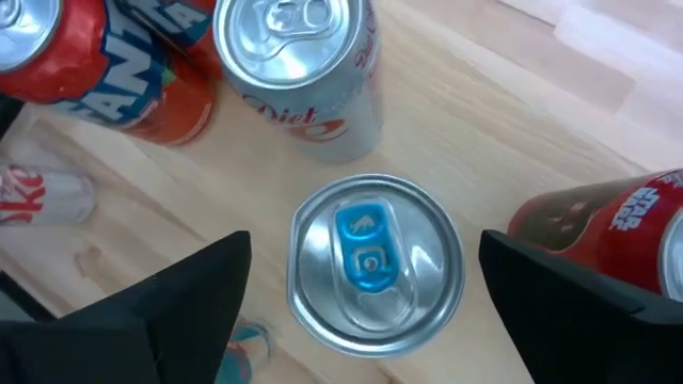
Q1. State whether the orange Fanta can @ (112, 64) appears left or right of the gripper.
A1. left

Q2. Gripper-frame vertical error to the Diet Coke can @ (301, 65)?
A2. 5.4 cm up

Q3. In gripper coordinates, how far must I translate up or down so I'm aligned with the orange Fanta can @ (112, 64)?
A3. 5.5 cm up

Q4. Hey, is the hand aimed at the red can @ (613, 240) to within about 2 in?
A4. no

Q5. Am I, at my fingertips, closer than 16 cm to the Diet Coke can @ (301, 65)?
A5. yes

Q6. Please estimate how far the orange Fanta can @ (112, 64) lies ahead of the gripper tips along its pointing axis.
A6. 7.2 cm

